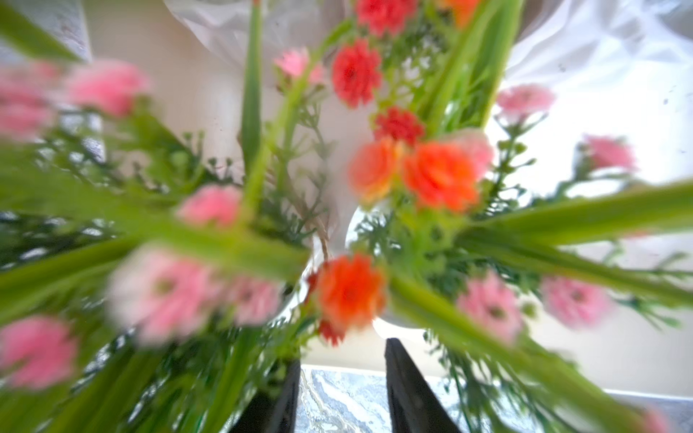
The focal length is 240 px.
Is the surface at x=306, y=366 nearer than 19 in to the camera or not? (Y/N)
Y
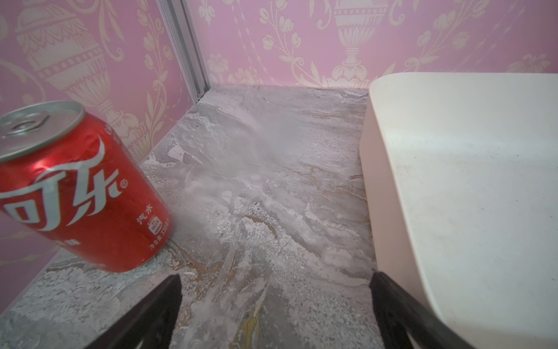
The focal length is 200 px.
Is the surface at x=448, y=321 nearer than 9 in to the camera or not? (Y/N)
Y
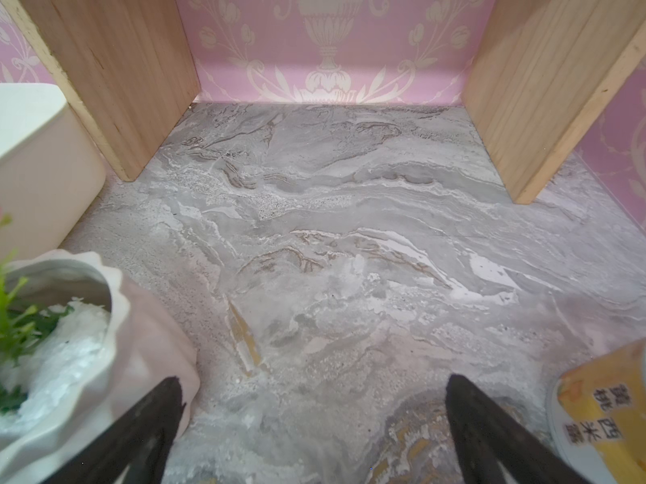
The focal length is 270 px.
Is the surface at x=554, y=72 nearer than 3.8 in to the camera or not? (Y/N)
N
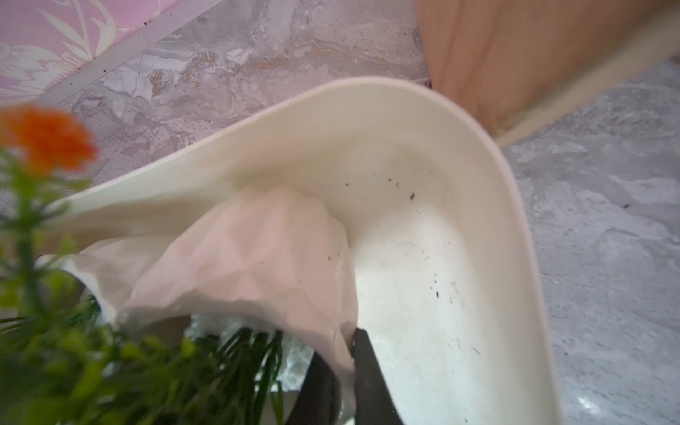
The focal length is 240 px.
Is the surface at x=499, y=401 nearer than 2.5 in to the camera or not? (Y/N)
N
